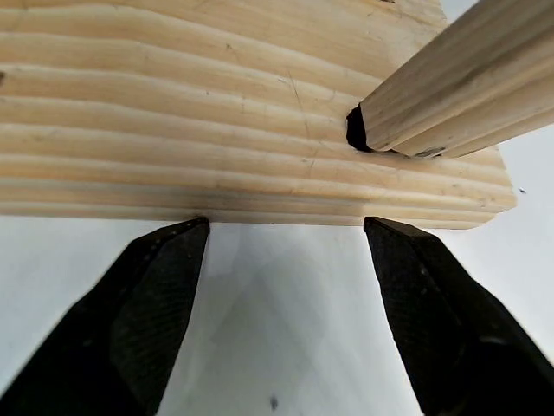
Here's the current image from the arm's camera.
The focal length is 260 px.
The real-world distance between pixel 325,248 and pixel 86,157 is approximately 89 mm.
Pixel 485,56 lies at roughly 61 mm from the camera.
Pixel 325,248 has a depth from the camera of 115 mm.
Pixel 309,104 has a depth from the camera of 100 mm.
Measured in 3D, the distance from pixel 23,125 to pixel 309,104 is 87 mm.
Relative to the camera, pixel 86,157 sits at a depth of 72 mm.
The camera sees pixel 452,75 at a depth of 68 mm.
